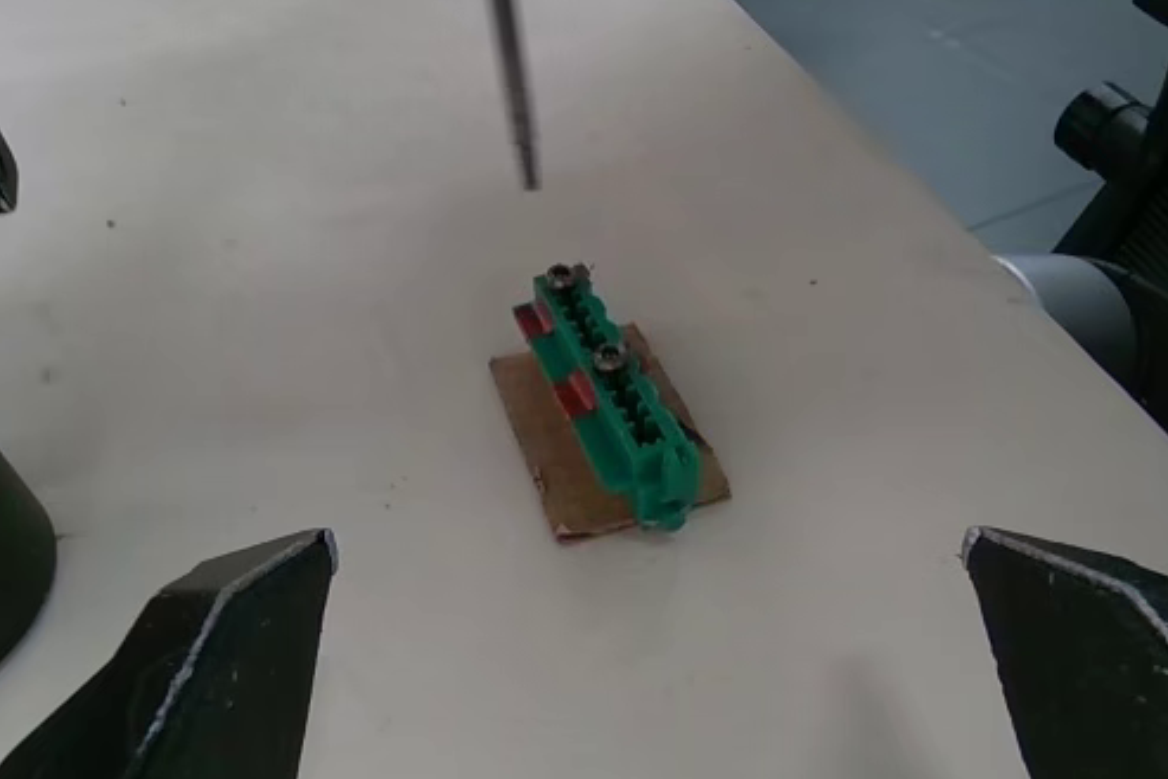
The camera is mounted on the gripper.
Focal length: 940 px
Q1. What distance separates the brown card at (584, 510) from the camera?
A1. 13.9cm

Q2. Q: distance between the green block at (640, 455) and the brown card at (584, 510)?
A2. 1.5cm

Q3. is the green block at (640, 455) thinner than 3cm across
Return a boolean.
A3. True

